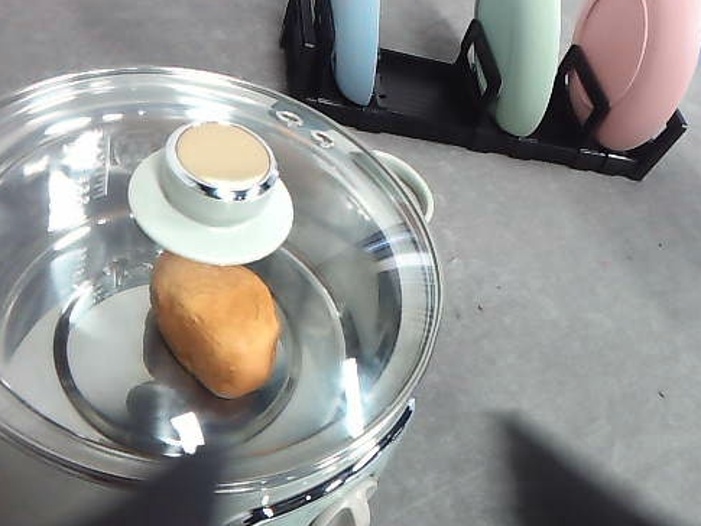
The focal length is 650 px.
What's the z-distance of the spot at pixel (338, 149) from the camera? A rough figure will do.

Approximately 0.39 m.

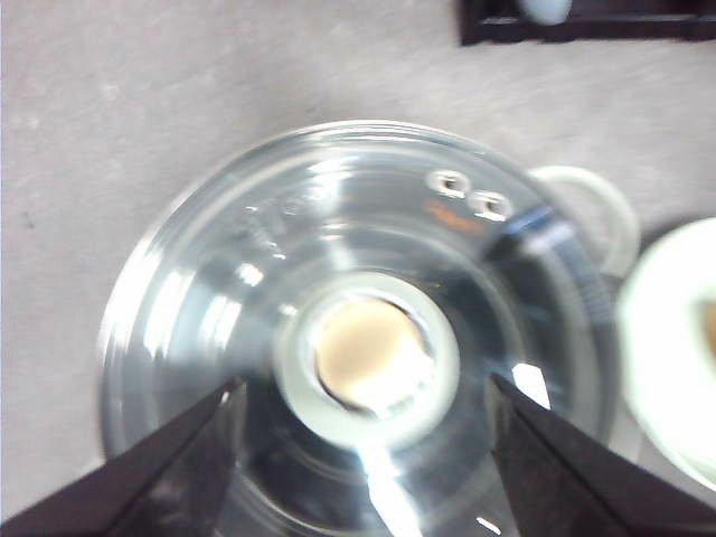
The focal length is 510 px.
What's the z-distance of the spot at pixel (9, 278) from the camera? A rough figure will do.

Approximately 0.39 m.

